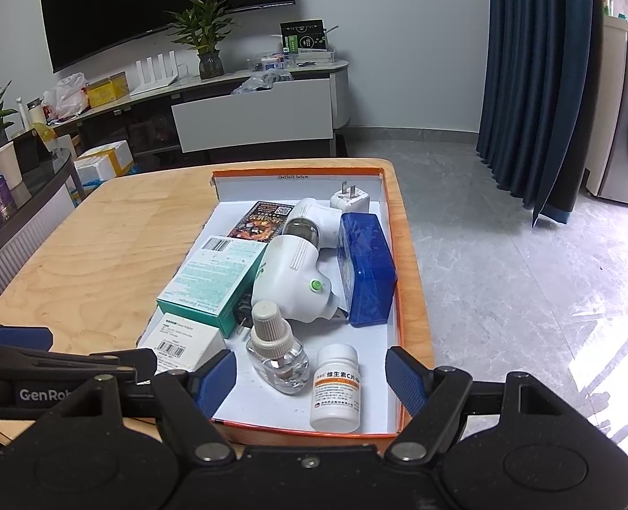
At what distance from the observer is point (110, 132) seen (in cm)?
130.5

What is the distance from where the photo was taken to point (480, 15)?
1165 mm

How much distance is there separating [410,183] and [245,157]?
2.622ft

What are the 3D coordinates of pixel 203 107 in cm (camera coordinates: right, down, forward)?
(-40.9, -55.7, 112.5)

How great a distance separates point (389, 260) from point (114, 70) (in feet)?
6.22

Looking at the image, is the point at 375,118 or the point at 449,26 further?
the point at 375,118

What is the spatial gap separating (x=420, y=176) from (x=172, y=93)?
3.638 feet

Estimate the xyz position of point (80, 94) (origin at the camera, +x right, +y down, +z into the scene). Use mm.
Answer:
(-1169, -834, 1242)

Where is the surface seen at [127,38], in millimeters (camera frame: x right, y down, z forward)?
(-936, -1117, 1241)

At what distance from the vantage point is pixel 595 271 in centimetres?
83.6

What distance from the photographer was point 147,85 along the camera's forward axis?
4.508 feet

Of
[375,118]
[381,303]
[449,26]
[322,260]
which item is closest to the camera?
[381,303]

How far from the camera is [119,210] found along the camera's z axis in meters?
0.50

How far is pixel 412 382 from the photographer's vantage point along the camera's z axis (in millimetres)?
100

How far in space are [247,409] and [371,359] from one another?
0.10m

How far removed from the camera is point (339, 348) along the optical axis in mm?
230

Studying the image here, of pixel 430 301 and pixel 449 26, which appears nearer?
pixel 430 301

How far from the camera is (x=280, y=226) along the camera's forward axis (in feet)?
1.22

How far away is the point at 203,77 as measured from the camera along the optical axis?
127.2cm

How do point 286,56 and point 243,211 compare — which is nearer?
point 243,211

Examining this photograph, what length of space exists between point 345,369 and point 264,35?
1.62 meters

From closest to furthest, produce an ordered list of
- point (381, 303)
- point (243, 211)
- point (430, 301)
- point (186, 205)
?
point (381, 303), point (243, 211), point (186, 205), point (430, 301)

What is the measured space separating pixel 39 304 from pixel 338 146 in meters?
1.35
